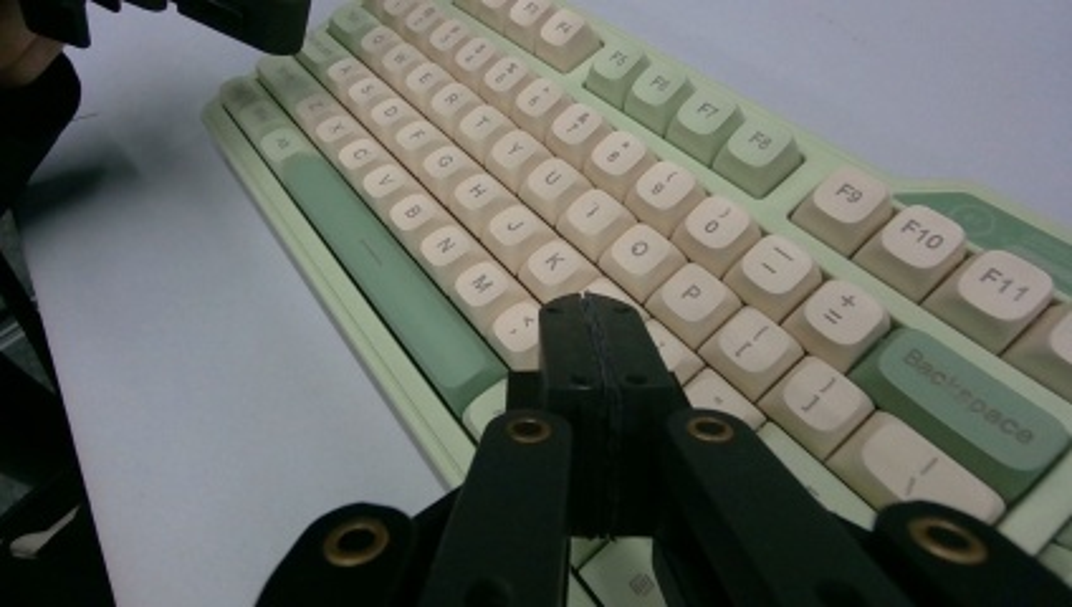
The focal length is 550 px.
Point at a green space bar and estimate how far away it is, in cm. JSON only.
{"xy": [451, 355], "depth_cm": 14.7}
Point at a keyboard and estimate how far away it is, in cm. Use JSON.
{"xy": [489, 160], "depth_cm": 18.2}
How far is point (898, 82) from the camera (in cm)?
20.1
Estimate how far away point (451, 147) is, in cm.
18.6
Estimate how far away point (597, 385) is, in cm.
7.9
